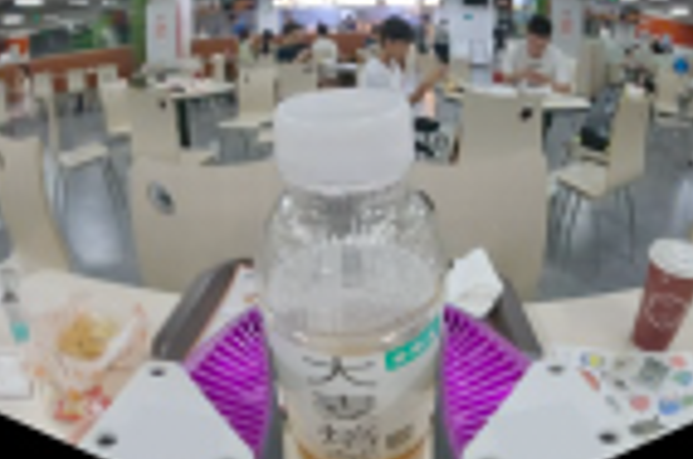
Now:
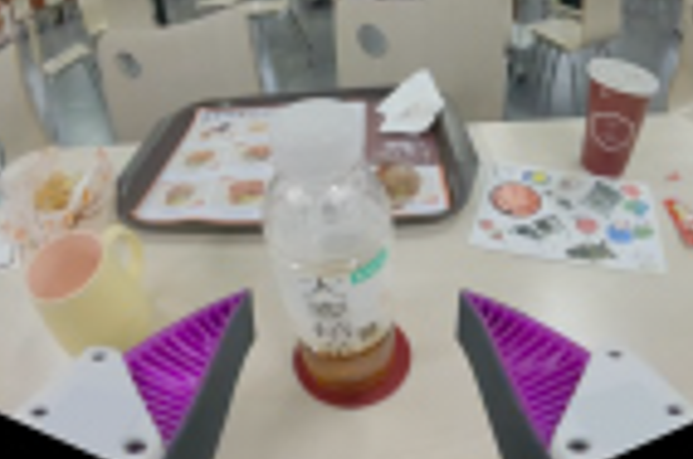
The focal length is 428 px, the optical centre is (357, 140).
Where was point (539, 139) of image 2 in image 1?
[592, 317]
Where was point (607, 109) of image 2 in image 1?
[664, 291]
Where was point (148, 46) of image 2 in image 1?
[185, 184]
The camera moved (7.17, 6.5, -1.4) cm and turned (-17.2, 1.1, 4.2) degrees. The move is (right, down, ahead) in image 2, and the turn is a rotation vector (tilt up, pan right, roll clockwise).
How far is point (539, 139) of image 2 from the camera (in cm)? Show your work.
Match in image 1: (592, 317)
Lens distortion: too large to triangulate
Estimated depth ≈ 53.3 cm
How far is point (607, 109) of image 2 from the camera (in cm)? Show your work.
Match in image 1: (664, 291)
Lens distortion: too large to triangulate
Estimated depth ≈ 40.9 cm
